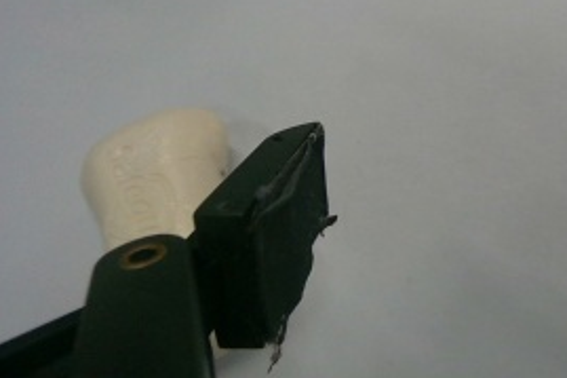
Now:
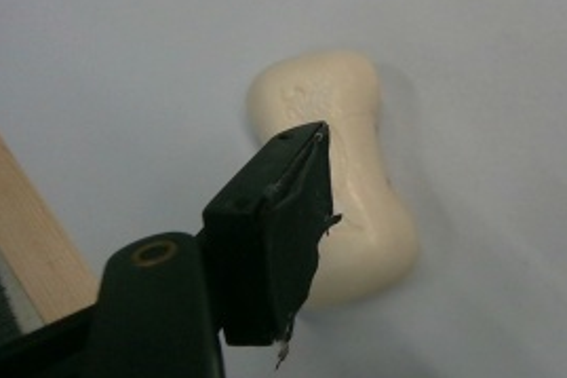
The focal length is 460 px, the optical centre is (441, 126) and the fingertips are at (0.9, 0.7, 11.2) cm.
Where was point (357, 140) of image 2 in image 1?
[188, 183]
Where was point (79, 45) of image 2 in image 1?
out of view
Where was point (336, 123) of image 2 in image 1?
[165, 169]
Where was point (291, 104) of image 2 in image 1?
[118, 163]
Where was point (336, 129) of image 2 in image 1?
[164, 175]
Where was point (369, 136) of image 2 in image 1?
[207, 178]
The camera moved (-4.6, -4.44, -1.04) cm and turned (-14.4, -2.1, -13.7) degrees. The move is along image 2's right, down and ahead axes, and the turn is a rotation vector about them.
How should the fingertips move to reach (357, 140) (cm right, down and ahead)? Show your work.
In image 1: (188, 183)
Lens distortion: small
With the camera's turn undone = (188, 183) rotated by (14.4, 2.1, 13.7) degrees = (213, 8)
Shift in x = 213 - 357 = -144 px
Pixels from centre = 213 - 441 = -228 px
Depth = (focal length × move right - pixels from centre × move ahead) / shift = (460 × (-4.6) - (-228) × (-1.04)) / (-144) = (-2116 - 237.12) / (-144) = -2353.12 / (-144) = 16.3 cm
Right of the camera = (x - centre x) × depth / focal length = (357 - 441) × 16.3 / 460 = -3.0 cm
Down from the camera = (y - centre y) × depth / focal length = (140 - 126) × 16.3 / 460 = 0.5 cm
Offset = (right, down, depth) - fingertips = (-3.0, 0.5, 16.3) - (0.9, 0.7, 11.2) = (-3.9, -0.2, 5.1) cm
Would closing now pinch that exact spot? no
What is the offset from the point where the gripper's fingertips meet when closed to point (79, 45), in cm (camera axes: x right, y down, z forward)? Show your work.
In image 1: out of view, so can't triangulate
Depth by eye ≈ 20.2 cm
Right of the camera ≈ -16.1 cm
Down from the camera ≈ -3.6 cm
Offset = (right, down, depth) - fingertips = (-16.1, -3.6, 20.2) - (0.9, 0.7, 11.2) = (-17.0, -4.3, 9.0) cm
Would closing now pinch that exact spot? no
